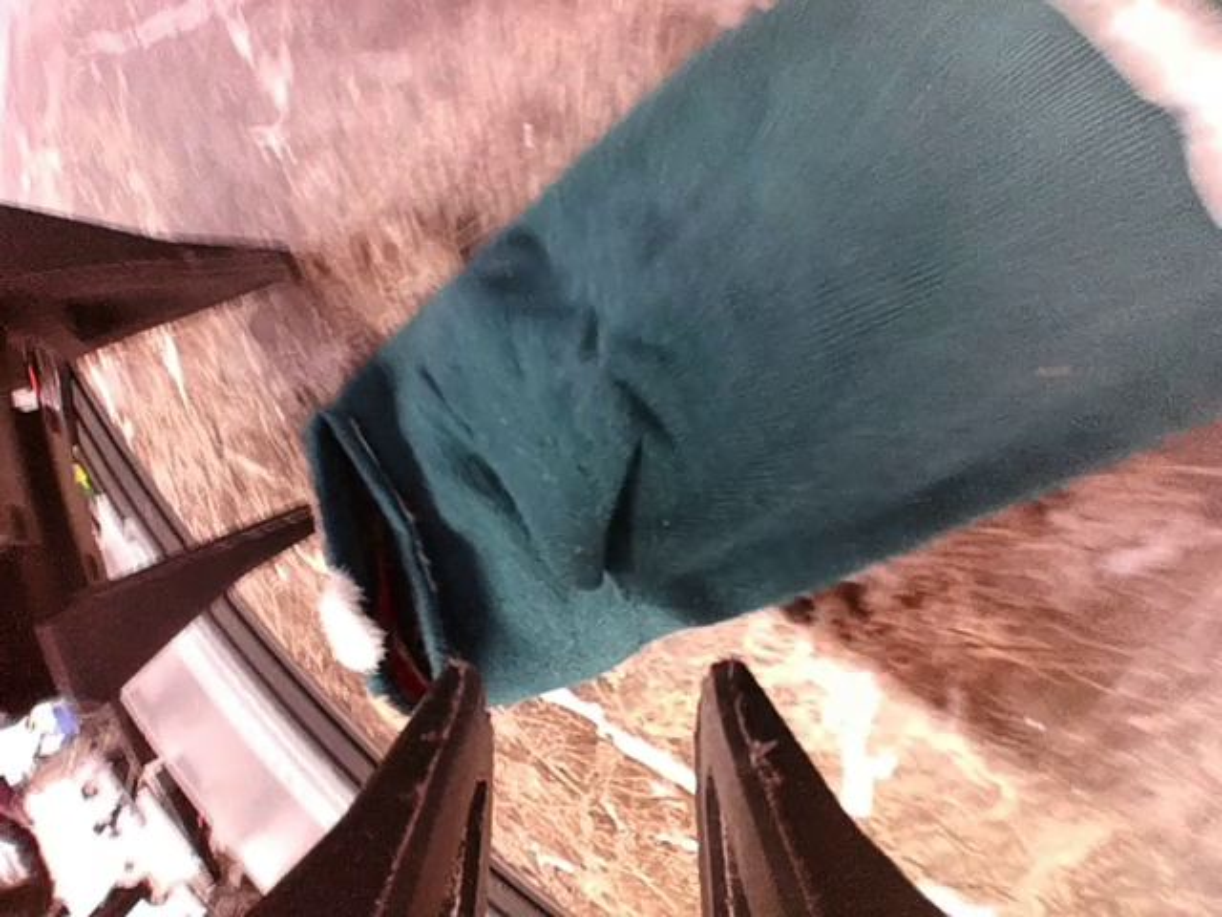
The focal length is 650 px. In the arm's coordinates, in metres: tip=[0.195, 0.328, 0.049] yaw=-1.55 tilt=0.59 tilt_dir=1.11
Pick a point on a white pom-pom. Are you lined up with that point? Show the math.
White pom-pom: at (358, 640)
Spot straight below the gripper: (689, 597)
Error right in the picture ≈ -0.059 m
Error up in the picture ≈ -0.019 m
Picture right, in the arm's axes = (cos(yaw), sin(yaw)) = (cos(-1.55), sin(-1.55)) = (0.021, -1.000)
Picture up, in the arm's axes = (-sin(yaw), cos(yaw)) = (1.000, 0.021)
Move = error right * picture right + error up * picture up = -0.059 * (0.021, -1.000) + (-0.019) * (1.000, 0.021) = (-0.020, 0.059) m
Goal = tip + move = (0.195, 0.328) + (-0.020, 0.059) = (0.175, 0.387) m
Distance to move = sqrt((-0.020)^2 + 0.059^2) = 0.062 m
Lined up (within 0.02 m)? 0.062 >= 0.02, so no
